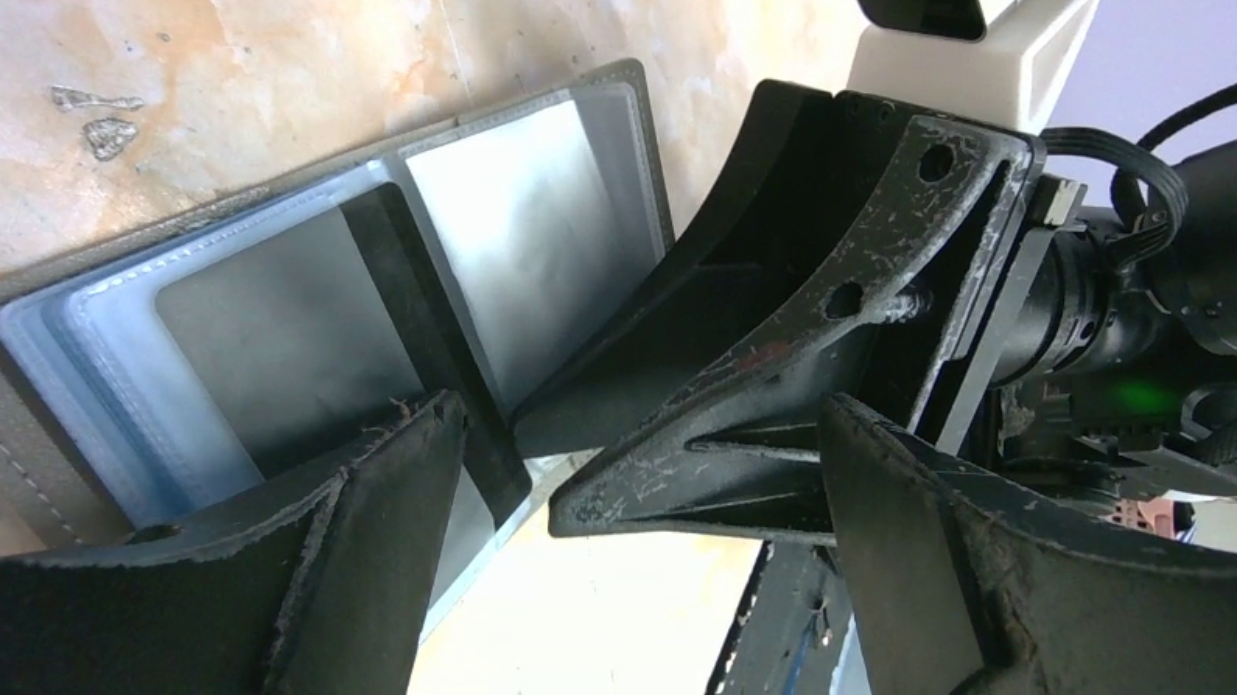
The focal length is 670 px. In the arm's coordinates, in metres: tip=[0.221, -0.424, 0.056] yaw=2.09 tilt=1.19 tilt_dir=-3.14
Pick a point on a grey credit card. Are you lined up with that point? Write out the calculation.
Grey credit card: at (277, 339)
Going straight down, the gripper lands at: (636, 409)
Error right in the picture ≈ -0.061 m
Error up in the picture ≈ 0.014 m
Picture right, in the arm's axes = (cos(yaw), sin(yaw)) = (cos(2.09), sin(2.09)) = (-0.496, 0.868)
Picture up, in the arm's axes = (-sin(yaw), cos(yaw)) = (-0.868, -0.496)
Move = error right × picture right + error up × picture up = -0.061 × (-0.496, 0.868) + 0.014 × (-0.868, -0.496) = (0.018, -0.060) m
New position = tip + move = (0.221, -0.424) + (0.018, -0.060) = (0.239, -0.484) m
Length of the move = √(0.018² + (-0.060)²) = 0.063 m
Lined up (within 0.02 m)? 0.063 ≥ 0.02, so no
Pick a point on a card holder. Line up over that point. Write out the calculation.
Card holder: at (546, 213)
Going straight down, the gripper lands at: (636, 409)
Error right in the picture ≈ 0.006 m (as if seen from straight overhead; perspective puts the point's pixel left of the landing spot)
Error up in the picture ≈ 0.051 m
Picture right, in the arm's axes = (cos(yaw), sin(yaw)) = (cos(2.09), sin(2.09)) = (-0.496, 0.868)
Picture up, in the arm's axes = (-sin(yaw), cos(yaw)) = (-0.868, -0.496)
Move = error right × picture right + error up × picture up = 0.006 × (-0.496, 0.868) + 0.051 × (-0.868, -0.496) = (-0.047, -0.020) m
New position = tip + move = (0.221, -0.424) + (-0.047, -0.020) = (0.174, -0.444) m
Length of the move = √((-0.047)² + (-0.020)²) = 0.051 m
Lined up before the move (within 0.02 m)? 0.051 ≥ 0.02, so no
